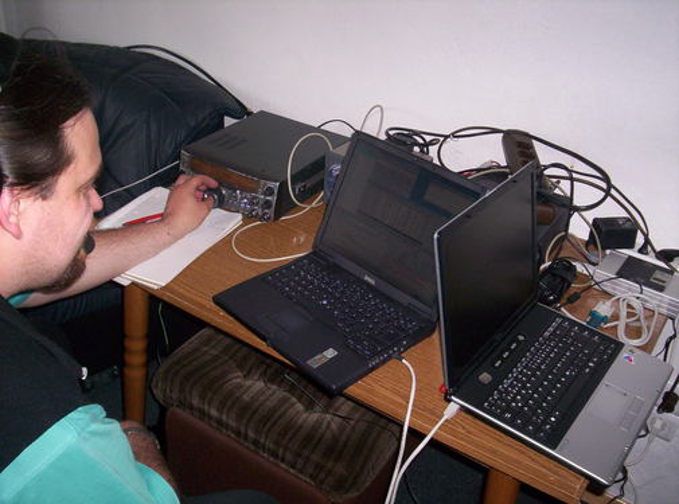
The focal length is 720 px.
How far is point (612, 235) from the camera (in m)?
1.605
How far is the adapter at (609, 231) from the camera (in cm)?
163.1
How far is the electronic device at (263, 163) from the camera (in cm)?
181.8
